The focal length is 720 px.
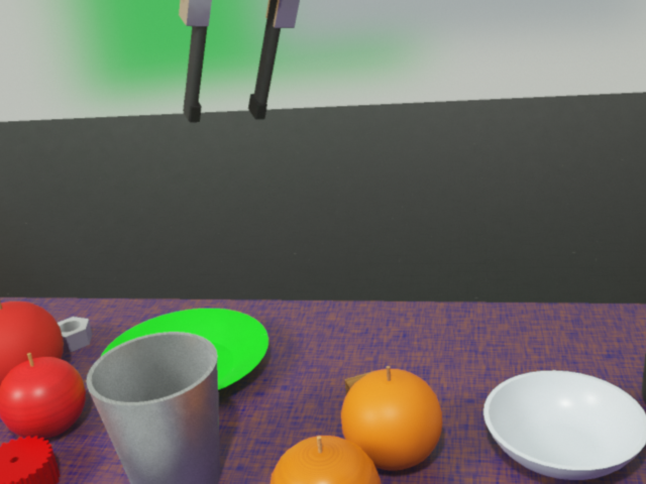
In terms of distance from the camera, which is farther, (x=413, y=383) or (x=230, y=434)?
(x=230, y=434)

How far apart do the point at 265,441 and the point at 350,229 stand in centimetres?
246.1

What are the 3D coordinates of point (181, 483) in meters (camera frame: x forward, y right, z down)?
(0.453, -0.089, 0.151)

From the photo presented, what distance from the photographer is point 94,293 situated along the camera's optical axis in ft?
8.655

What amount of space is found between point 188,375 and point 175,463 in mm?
66

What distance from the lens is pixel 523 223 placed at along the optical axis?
9.405ft

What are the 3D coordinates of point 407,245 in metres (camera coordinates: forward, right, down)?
(2.775, 0.323, 0.014)

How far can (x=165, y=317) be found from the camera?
0.661 meters

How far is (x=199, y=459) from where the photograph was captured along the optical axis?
17.83 inches

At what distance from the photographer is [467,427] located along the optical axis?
0.514 metres

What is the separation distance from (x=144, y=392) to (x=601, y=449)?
0.306 meters

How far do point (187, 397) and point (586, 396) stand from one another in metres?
0.276

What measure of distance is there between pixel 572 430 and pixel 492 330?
0.473 ft

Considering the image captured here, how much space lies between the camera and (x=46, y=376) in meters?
0.525

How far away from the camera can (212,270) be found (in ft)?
8.947

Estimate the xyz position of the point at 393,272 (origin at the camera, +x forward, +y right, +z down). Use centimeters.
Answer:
(257.6, 24.9, 11.0)

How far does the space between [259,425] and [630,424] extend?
25.6cm

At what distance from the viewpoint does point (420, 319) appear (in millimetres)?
655

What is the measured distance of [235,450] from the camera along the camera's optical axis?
513mm
